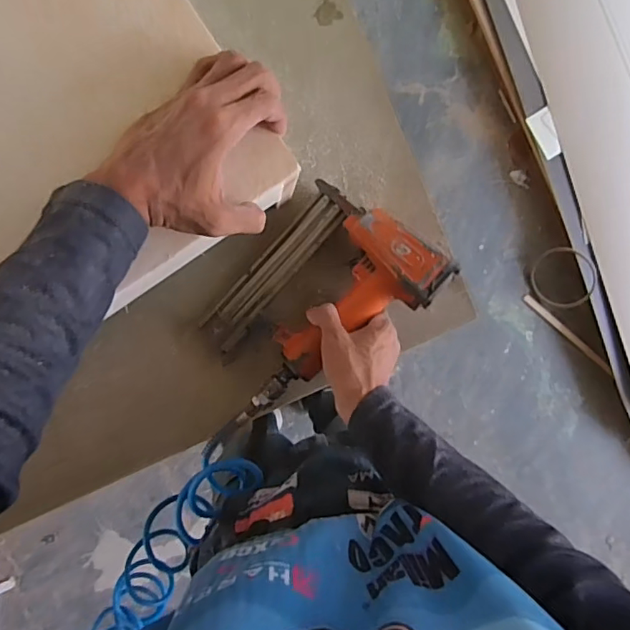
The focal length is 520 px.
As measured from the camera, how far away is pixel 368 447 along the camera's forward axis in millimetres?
490

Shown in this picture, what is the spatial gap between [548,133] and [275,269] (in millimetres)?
1074

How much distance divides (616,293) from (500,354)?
399mm

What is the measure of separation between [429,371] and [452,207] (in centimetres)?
44.1

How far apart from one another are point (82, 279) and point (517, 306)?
4.247 ft

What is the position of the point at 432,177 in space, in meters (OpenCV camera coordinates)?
(0.309, -0.361, 1.363)

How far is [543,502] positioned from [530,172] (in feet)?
2.971

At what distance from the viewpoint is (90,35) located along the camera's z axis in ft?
1.280

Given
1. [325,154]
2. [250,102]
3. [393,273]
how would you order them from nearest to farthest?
[250,102] → [393,273] → [325,154]

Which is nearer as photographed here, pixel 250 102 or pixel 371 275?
pixel 250 102

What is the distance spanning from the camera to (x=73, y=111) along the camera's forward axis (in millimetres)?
393

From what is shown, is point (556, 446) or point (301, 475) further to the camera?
point (556, 446)

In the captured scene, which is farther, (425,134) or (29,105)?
(425,134)

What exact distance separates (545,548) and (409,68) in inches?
49.53

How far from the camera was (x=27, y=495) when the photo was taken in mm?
562

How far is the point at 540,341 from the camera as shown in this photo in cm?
142.4

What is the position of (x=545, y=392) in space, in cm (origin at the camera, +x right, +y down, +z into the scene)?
(63.2, 21.2, 144.2)

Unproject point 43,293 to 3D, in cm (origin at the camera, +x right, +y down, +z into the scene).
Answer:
(-16.7, -1.4, 31.9)

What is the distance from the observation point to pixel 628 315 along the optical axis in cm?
149.7

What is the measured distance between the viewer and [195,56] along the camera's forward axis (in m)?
0.394

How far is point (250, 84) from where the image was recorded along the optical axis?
366 millimetres

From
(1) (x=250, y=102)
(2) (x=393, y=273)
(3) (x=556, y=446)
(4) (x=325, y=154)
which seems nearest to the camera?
(1) (x=250, y=102)

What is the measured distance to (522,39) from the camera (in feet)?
4.210
